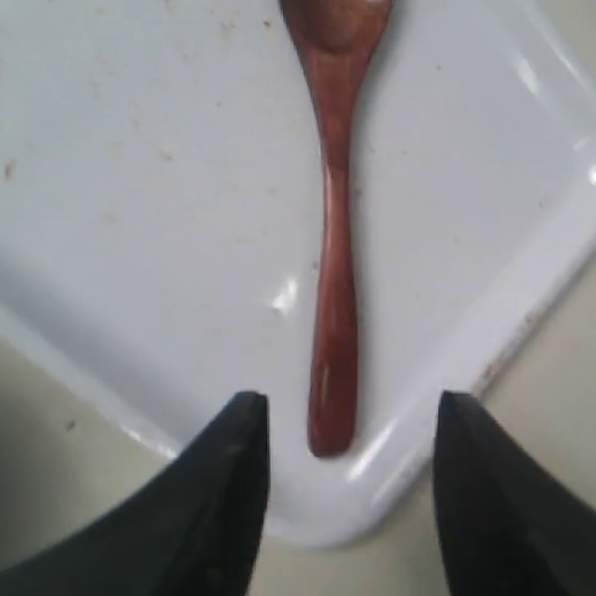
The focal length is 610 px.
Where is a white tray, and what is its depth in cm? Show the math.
Location: (114, 237)
Edge pixels: (299, 70), (299, 544)
Apparent size = 544 - 70 = 474 px
True size ≈ 14.6 cm
Depth = focal length · true size / apparent size = 610 · 14.6 / 474 = 18.8 cm
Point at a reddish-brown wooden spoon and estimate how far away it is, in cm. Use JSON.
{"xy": [334, 261], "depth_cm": 19.0}
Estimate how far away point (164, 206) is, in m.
0.18
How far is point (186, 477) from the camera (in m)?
0.08
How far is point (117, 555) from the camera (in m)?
0.07
